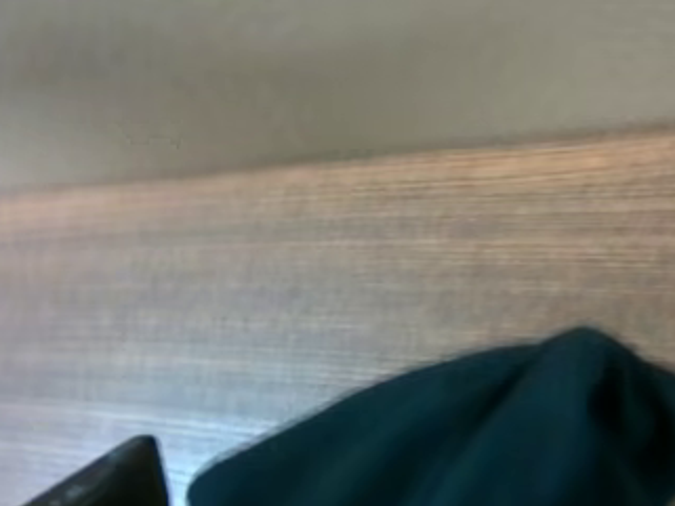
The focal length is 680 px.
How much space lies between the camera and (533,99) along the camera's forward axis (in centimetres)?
20.2

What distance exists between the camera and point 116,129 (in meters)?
0.27

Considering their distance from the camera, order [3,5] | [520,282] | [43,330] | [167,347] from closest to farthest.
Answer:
[520,282]
[3,5]
[167,347]
[43,330]

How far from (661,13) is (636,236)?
0.201 ft

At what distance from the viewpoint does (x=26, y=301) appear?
295mm

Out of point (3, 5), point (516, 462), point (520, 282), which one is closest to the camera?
point (516, 462)

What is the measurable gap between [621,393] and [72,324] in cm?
20.4

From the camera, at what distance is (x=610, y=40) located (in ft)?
0.57

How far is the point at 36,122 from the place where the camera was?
0.921 ft

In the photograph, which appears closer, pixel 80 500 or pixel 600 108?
pixel 80 500

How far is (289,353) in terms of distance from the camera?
22.1cm

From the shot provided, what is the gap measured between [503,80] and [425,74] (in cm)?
2.4

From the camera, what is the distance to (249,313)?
9.34 inches

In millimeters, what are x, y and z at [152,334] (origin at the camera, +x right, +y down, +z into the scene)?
(-63, 28, 253)

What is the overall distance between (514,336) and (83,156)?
19.9 cm

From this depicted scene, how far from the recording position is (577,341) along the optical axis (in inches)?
6.75

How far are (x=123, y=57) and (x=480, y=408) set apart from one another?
0.16m

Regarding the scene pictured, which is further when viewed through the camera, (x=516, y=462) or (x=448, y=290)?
(x=448, y=290)

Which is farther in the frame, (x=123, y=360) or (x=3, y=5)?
(x=123, y=360)

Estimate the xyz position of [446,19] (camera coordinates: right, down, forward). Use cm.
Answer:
(3.0, -6.4, 18.2)

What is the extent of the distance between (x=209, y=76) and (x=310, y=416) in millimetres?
114

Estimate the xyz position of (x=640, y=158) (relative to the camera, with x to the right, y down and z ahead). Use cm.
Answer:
(9.2, -2.9, 19.6)

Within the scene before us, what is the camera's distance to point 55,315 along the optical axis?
0.927 ft
